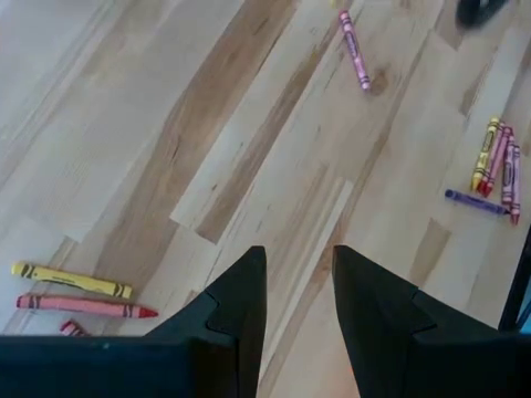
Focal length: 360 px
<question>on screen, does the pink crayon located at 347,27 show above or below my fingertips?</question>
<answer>Above</answer>
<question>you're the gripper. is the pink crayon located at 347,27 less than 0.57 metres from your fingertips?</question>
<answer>Yes</answer>
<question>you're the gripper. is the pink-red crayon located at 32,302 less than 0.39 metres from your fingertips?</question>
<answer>Yes</answer>
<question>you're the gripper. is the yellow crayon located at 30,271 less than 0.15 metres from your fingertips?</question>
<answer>No</answer>
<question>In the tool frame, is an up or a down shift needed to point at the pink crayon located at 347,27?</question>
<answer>Up</answer>
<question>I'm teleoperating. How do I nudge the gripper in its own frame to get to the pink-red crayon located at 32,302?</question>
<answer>0.172 metres left, 0.091 metres down, 0.107 metres forward</answer>
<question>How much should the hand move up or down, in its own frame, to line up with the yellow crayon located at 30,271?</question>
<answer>0.073 metres down</answer>
